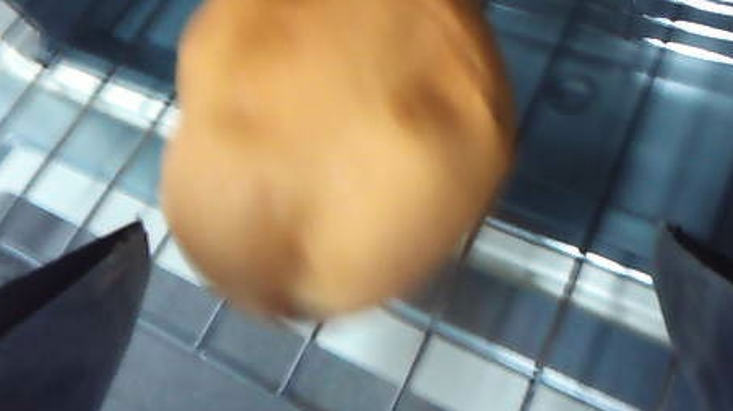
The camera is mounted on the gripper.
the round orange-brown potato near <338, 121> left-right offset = left by 0.5 in
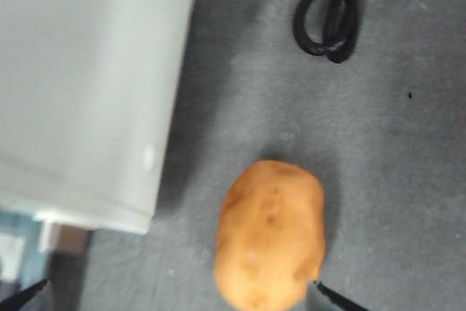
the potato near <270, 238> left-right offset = right by 1.9 in
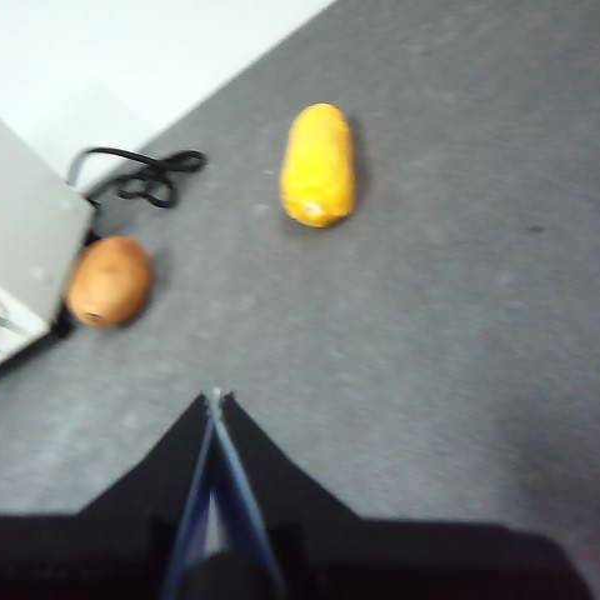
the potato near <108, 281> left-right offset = left by 3.5 in
